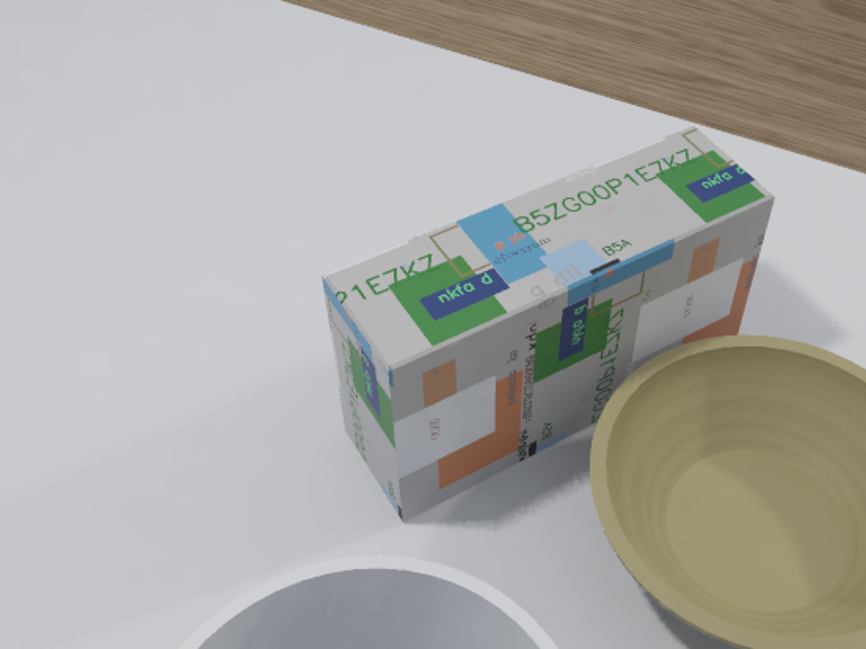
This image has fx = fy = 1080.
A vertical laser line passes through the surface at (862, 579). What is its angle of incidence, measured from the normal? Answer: about 44 deg
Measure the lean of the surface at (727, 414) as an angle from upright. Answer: about 44 deg
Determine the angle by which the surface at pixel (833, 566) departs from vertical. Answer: about 89 deg
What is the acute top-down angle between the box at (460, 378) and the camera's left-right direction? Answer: about 29 deg
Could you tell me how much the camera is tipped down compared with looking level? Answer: about 49 deg
